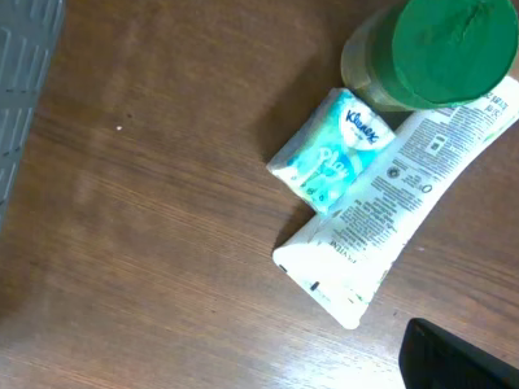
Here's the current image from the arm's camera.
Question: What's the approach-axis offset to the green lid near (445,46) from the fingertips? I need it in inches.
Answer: 6.3 inches.

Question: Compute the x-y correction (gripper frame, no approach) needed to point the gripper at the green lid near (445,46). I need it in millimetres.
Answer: Right 130 millimetres, up 47 millimetres.

